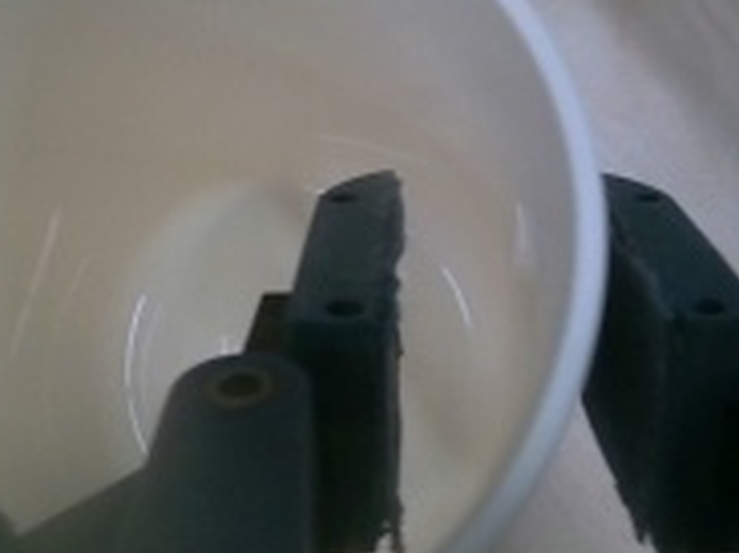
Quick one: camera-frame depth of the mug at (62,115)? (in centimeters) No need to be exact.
About 12 centimeters.

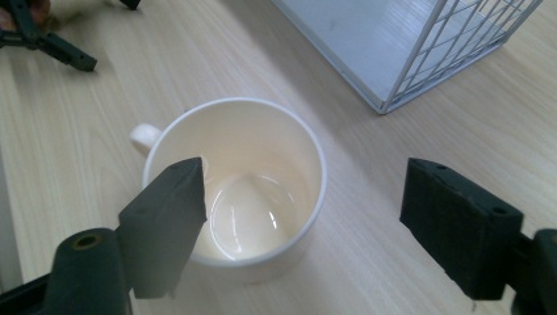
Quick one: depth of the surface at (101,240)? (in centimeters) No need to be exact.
About 6 centimeters.

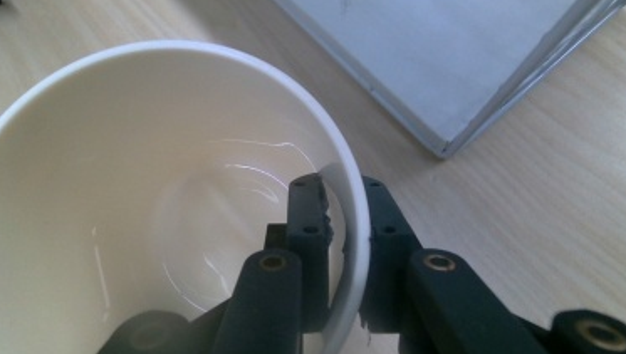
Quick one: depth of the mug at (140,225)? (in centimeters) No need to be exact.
About 16 centimeters.

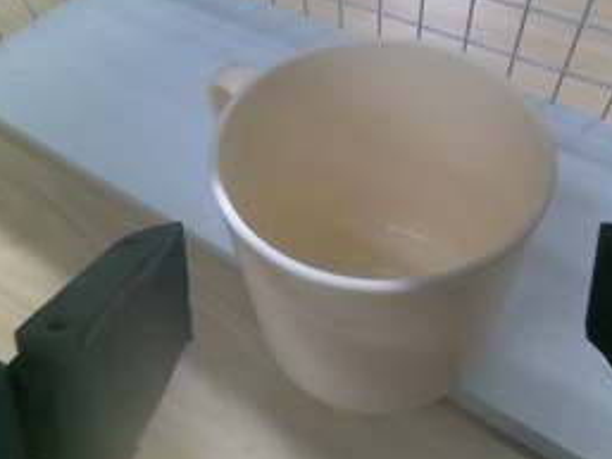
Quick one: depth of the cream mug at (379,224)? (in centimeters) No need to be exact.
About 20 centimeters.

